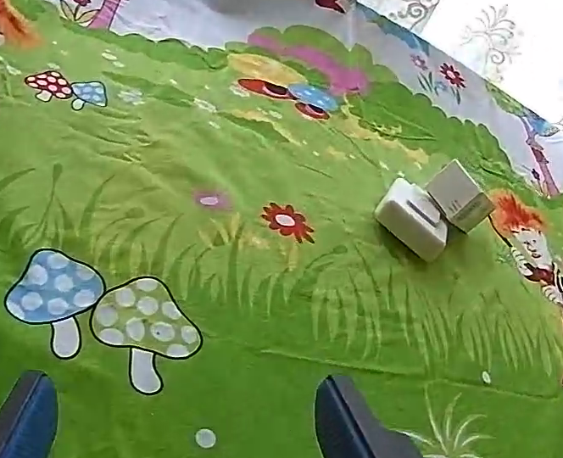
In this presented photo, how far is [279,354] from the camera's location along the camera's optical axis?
290 millimetres

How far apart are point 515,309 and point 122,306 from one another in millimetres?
358

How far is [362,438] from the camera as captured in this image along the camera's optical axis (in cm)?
9.5

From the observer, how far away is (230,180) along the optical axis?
370mm

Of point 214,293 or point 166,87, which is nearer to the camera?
point 214,293

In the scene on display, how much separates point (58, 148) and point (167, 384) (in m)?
0.17

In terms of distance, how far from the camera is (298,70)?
1.795 ft

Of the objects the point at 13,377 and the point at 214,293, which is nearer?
the point at 13,377

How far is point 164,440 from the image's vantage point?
0.22m

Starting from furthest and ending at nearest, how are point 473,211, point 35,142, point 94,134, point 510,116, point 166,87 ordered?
point 510,116 → point 473,211 → point 166,87 → point 94,134 → point 35,142

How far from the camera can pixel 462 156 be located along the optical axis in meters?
0.60

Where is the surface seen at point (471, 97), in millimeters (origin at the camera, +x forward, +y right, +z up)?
(681, 270, 180)

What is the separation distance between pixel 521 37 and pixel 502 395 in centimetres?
56.8

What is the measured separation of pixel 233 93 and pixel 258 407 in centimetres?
29.3

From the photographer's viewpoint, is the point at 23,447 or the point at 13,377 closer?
the point at 23,447

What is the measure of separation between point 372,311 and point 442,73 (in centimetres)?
44.6

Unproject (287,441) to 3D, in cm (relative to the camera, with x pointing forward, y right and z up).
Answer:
(25.6, 0.6, -10.9)

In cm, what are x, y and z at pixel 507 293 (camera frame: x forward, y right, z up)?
(45.6, 21.4, -5.8)

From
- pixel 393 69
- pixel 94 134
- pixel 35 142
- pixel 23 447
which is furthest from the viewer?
pixel 393 69

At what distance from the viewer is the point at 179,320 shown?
272 millimetres

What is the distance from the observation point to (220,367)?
26.4 cm

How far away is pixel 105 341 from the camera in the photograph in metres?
0.24

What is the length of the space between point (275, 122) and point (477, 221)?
0.21 metres
